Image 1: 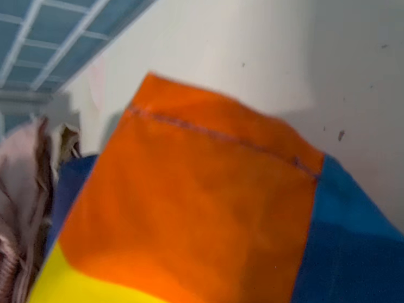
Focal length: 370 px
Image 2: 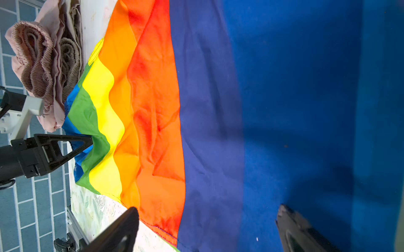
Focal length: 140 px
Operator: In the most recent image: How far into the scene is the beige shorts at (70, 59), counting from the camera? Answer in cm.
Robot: 36.0 centimetres
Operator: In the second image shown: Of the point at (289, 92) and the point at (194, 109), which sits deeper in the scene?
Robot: The point at (194, 109)
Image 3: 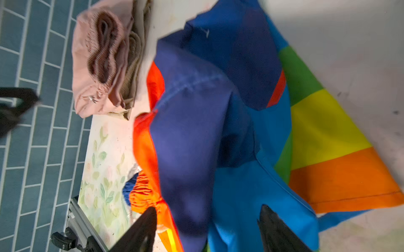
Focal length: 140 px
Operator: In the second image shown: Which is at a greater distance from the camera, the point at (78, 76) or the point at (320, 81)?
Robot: The point at (78, 76)
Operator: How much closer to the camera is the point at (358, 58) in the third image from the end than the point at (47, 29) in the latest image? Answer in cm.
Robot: 30.7 centimetres
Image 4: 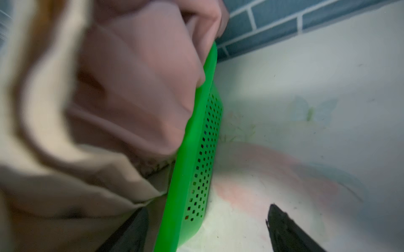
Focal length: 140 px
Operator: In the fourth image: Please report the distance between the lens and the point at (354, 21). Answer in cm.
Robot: 17.4 centimetres
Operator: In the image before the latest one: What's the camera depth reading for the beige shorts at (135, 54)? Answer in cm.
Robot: 36.3 centimetres
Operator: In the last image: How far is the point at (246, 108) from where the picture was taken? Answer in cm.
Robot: 21.0 centimetres
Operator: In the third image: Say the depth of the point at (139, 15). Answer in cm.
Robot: 35.3 centimetres
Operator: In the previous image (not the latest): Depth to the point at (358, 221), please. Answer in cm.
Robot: 14.7 centimetres
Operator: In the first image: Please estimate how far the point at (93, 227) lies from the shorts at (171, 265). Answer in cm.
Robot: 2.3 centimetres
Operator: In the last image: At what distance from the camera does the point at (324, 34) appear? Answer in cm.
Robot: 18.7 centimetres
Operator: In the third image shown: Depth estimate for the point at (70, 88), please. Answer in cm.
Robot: 48.9 centimetres
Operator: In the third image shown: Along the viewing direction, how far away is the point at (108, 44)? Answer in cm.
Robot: 32.1 centimetres
